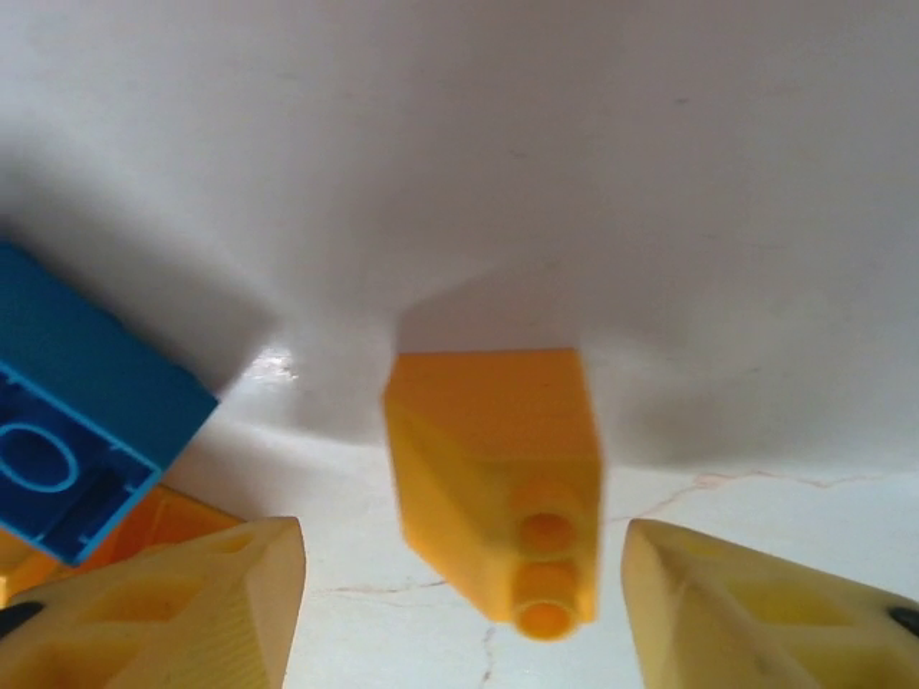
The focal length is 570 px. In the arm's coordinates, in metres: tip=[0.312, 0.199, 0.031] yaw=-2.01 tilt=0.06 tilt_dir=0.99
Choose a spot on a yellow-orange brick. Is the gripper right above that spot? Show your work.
Yellow-orange brick: at (496, 460)
Going straight down, the gripper lands at: (469, 480)
Error right in the picture ≈ 0.004 m
Error up in the picture ≈ 0.025 m
Picture right, in the arm's axes = (cos(yaw), sin(yaw)) = (cos(-2.01), sin(-2.01)) = (-0.425, -0.905)
Picture up, in the arm's axes = (-sin(yaw), cos(yaw)) = (0.905, -0.425)
Move = error right × picture right + error up × picture up = 0.004 × (-0.425, -0.905) + 0.025 × (0.905, -0.425) = (0.021, -0.014) m
New position = tip + move = (0.312, 0.199) + (0.021, -0.014) = (0.333, 0.185) m
Distance to move = √(0.021² + (-0.014)²) = 0.025 m
Lined up (within 0.02 m)? 0.025 ≥ 0.02, so no
